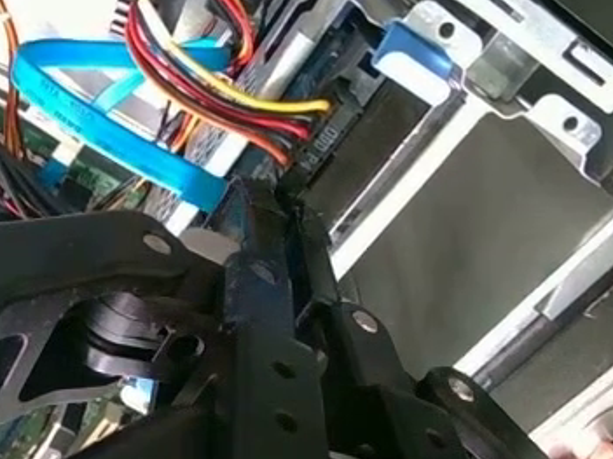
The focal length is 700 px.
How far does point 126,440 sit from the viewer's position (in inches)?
2.97

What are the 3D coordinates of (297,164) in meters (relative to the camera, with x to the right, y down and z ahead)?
(-0.002, -0.014, 0.157)

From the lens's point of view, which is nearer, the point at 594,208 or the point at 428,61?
the point at 428,61

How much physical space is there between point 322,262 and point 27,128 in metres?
0.176

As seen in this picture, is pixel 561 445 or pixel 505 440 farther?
pixel 561 445

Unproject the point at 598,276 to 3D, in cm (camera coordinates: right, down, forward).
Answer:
(6.6, 1.1, 16.6)

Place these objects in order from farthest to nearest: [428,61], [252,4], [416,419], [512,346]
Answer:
1. [252,4]
2. [512,346]
3. [428,61]
4. [416,419]

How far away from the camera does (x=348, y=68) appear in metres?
0.156

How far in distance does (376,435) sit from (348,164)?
0.084 metres

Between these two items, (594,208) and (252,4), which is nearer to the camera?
(594,208)

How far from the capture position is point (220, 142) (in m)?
0.173

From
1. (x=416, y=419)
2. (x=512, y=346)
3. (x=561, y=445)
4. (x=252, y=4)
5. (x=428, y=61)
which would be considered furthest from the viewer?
(x=561, y=445)

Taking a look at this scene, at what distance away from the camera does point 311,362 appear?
96 mm

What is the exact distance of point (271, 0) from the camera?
0.763 feet

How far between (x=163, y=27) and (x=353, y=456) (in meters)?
0.104

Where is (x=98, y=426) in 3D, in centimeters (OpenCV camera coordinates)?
(-11.4, 10.9, 36.6)

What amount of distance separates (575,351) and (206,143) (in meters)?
0.111

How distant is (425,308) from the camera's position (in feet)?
0.828

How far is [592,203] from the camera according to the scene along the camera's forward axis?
19.3cm

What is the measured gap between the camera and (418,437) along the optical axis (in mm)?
92

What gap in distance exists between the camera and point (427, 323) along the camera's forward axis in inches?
9.70

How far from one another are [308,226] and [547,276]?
6.0 cm
